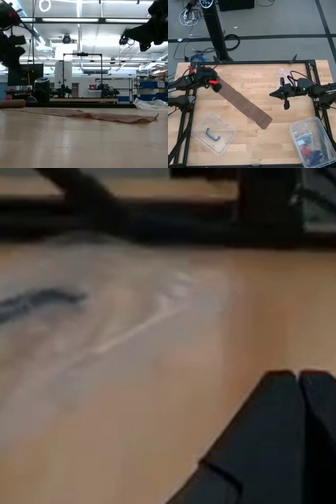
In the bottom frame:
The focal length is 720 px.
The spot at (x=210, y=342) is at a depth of 511 millimetres.
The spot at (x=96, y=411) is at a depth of 450 millimetres.
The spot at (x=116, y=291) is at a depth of 582 millimetres.
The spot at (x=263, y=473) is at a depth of 72 millimetres.
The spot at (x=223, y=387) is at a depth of 466 millimetres.
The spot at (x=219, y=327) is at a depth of 529 millimetres.
